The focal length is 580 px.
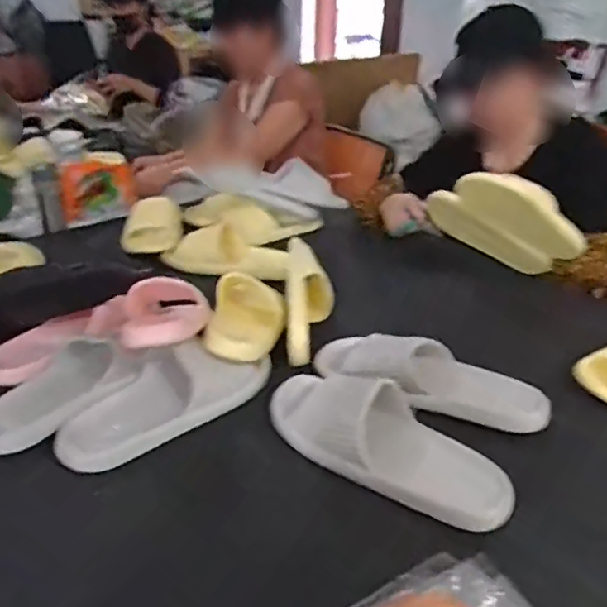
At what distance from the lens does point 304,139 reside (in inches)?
77.12

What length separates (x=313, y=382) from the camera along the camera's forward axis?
2.375ft

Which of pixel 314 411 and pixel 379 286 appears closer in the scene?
pixel 314 411

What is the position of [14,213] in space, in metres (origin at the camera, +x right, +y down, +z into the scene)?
(-0.793, -0.246, 1.589)

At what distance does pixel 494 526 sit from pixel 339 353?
0.301m

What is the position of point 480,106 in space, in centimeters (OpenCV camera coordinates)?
(38.2, -42.7, 125.4)

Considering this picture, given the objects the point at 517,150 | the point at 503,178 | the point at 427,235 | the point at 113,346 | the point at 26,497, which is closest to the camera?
the point at 26,497

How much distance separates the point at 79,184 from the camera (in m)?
1.369

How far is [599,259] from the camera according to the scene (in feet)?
3.631

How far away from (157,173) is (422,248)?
3.622 feet

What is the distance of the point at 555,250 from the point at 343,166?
108.5 cm

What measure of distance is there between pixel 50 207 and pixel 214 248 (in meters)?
0.597

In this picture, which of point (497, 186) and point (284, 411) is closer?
point (284, 411)

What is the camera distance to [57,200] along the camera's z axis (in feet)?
4.709

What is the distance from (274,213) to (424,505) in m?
0.811

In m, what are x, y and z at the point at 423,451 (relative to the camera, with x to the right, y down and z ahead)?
(0.129, 0.160, 0.623)

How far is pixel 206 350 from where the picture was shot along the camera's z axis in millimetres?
697

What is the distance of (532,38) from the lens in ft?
3.924

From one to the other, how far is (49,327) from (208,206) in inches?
23.59

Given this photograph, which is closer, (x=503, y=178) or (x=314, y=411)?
(x=314, y=411)

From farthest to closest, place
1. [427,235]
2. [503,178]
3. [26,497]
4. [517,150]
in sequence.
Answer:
[517,150] > [427,235] > [503,178] > [26,497]

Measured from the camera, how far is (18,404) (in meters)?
0.674

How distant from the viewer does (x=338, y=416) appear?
24.73 inches
